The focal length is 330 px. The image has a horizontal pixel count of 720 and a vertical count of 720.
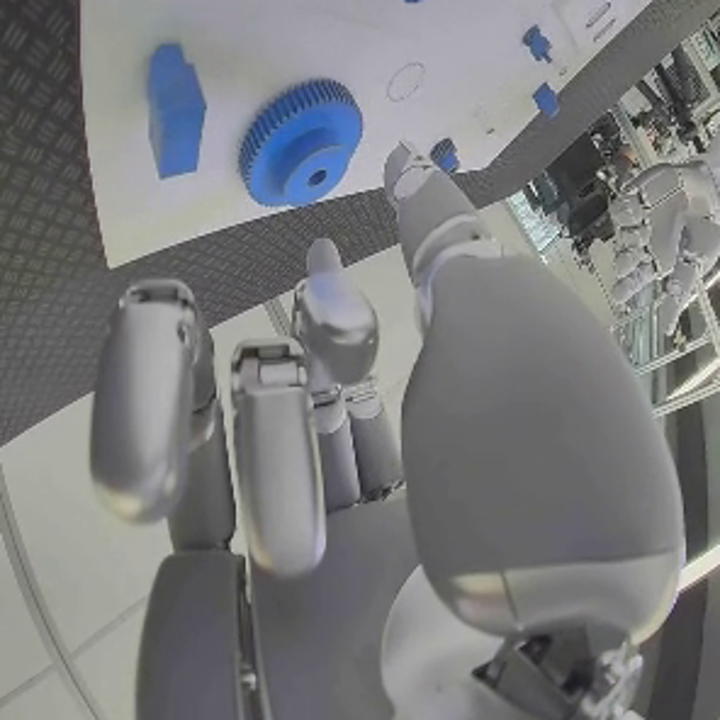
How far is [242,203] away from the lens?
16.7cm

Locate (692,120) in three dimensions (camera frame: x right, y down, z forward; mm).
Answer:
(744, -420, 406)

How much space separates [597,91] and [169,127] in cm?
53.3

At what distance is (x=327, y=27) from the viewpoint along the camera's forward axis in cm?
9.4

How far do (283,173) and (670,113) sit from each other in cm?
90.7

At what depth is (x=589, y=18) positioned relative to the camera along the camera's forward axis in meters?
0.142

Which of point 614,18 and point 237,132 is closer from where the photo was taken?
point 237,132

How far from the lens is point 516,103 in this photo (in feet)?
0.787

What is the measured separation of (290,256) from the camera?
0.281 meters

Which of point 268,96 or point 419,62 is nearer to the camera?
point 268,96

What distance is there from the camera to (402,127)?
0.613 ft

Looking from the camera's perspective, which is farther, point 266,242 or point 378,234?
point 378,234

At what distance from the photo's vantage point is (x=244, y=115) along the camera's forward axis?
0.368 feet

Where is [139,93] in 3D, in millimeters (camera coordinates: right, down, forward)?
(-72, -62, 77)

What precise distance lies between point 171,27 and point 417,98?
141mm

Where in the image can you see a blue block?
(171,110)

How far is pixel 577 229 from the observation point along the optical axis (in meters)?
1.660

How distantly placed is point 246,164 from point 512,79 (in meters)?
0.207
